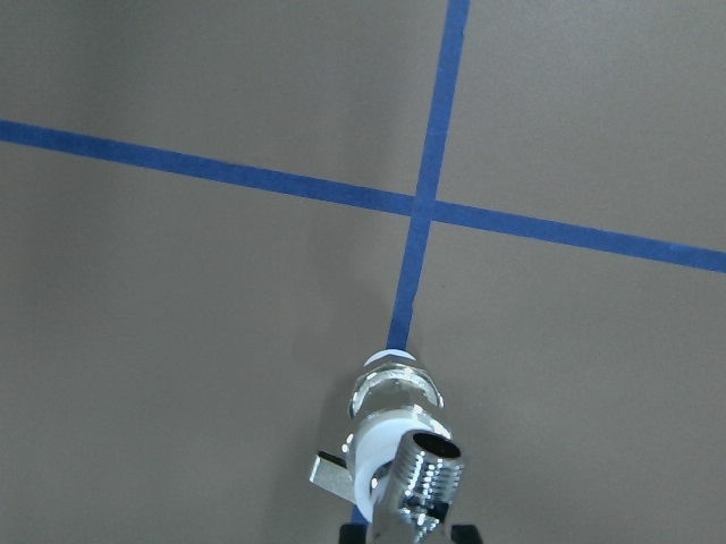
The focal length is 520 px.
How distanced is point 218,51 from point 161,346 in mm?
145

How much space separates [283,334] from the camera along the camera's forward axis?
0.260 m

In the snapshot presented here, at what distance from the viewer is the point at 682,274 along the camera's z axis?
255 millimetres

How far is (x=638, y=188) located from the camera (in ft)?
0.820

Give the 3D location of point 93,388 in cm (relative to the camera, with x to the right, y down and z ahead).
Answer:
(-13.6, 6.0, 26.4)

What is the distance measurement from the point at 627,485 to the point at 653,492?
1.4cm

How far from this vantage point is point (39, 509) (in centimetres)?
27.2

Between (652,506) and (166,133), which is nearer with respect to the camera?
(166,133)

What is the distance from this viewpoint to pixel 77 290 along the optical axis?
0.257 meters

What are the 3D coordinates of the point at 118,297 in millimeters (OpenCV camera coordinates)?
(-121, 14, 258)

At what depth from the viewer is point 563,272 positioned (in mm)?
255

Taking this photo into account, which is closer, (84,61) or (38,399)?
(84,61)

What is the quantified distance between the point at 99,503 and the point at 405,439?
20.7 centimetres

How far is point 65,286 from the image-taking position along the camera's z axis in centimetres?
25.7

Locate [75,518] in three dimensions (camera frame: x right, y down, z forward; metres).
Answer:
(-0.151, 0.130, 0.273)

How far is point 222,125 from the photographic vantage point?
247mm

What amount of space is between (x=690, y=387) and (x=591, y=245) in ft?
0.293

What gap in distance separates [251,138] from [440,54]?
97mm

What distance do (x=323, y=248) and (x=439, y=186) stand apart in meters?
0.063

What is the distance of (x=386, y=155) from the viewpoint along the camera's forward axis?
249 millimetres
